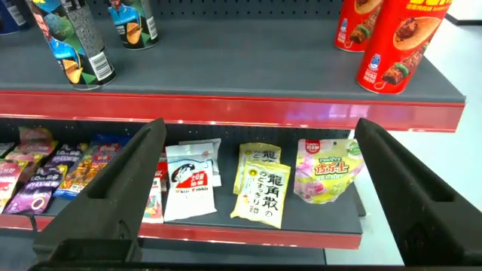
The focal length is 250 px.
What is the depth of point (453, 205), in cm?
7.7
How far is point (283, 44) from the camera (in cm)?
45.8
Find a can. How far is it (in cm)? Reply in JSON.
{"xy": [410, 18], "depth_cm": 27.2}
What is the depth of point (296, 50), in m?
0.44
